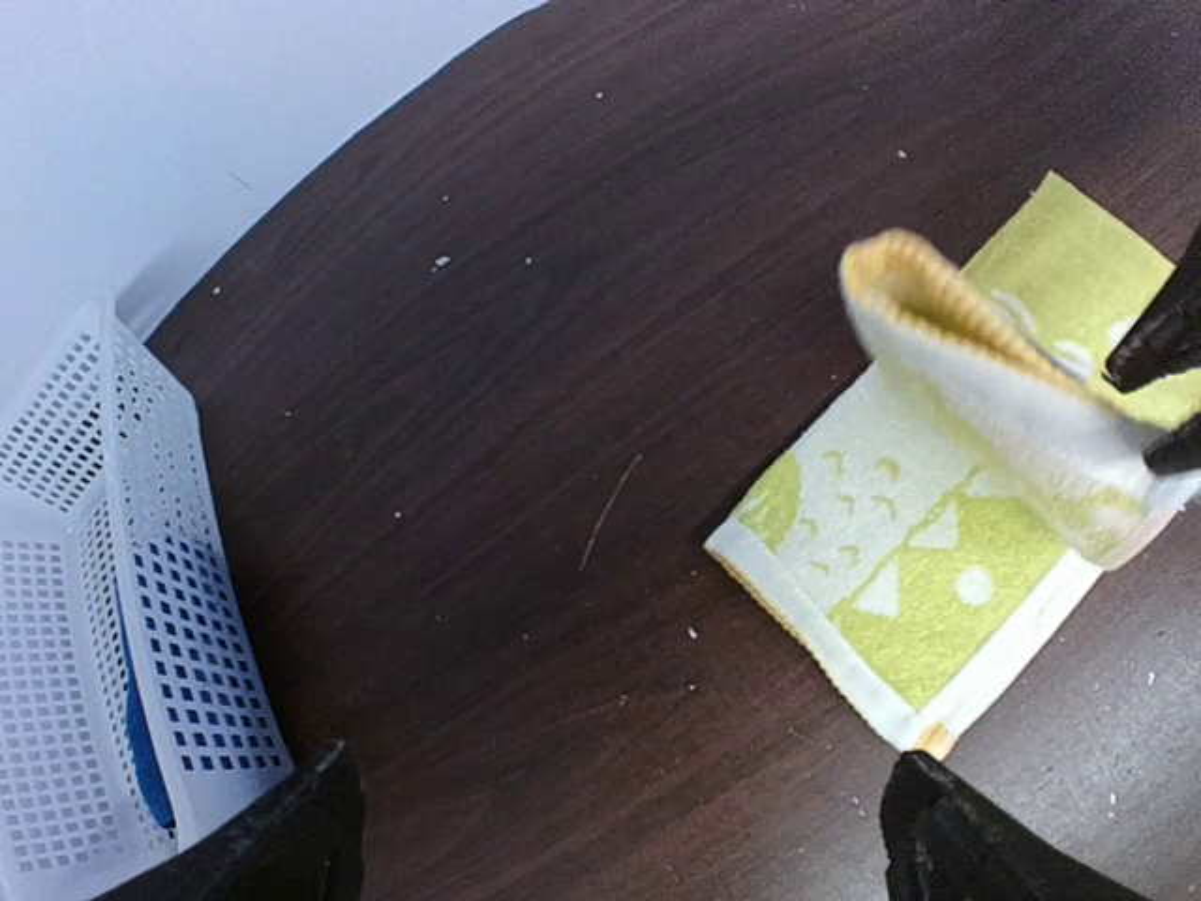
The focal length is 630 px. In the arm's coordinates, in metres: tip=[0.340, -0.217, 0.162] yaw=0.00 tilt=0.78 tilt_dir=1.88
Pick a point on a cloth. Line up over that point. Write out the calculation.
Cloth: pixel (907, 534)
Spot straight below the gripper: (731, 720)
Gap right in the image ~ 0.071 m
Gap up in the image ~ 0.068 m
Image right, in the arm's axes = (cos(yaw), sin(yaw)) = (cos(0.00), sin(0.00)) = (1.000, 0.000)
Image up, in the arm's axes = (-sin(yaw), cos(yaw)) = (0.000, 1.000)
Move = gap right * image right + gap up * image up = 0.071 * (1.000, 0.000) + 0.068 * (0.000, 1.000) = (0.071, 0.068) m
New position = tip + move = (0.340, -0.217) + (0.071, 0.068) = (0.411, -0.149) m
Length of the move = sqrt(0.071**2 + 0.068**2) = 0.098 m
Already lined up (within 0.02 m)? 0.098 >= 0.02, so no
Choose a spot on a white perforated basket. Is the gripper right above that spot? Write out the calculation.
White perforated basket: pixel (106, 449)
Spot straight below the gripper: (731, 720)
Gap right in the image ~ -0.268 m
Gap up in the image ~ 0.100 m
Image right, in the arm's axes = (cos(yaw), sin(yaw)) = (cos(0.00), sin(0.00)) = (1.000, 0.000)
Image up, in the arm's axes = (-sin(yaw), cos(yaw)) = (0.000, 1.000)
Move = gap right * image right + gap up * image up = -0.268 * (1.000, 0.000) + 0.100 * (0.000, 1.000) = (-0.268, 0.100) m
New position = tip + move = (0.340, -0.217) + (-0.268, 0.100) = (0.072, -0.117) m
Length of the move = sqrt((-0.268)**2 + 0.100**2) = 0.286 m
Lined up (within 0.02 m)? 0.286 >= 0.02, so no
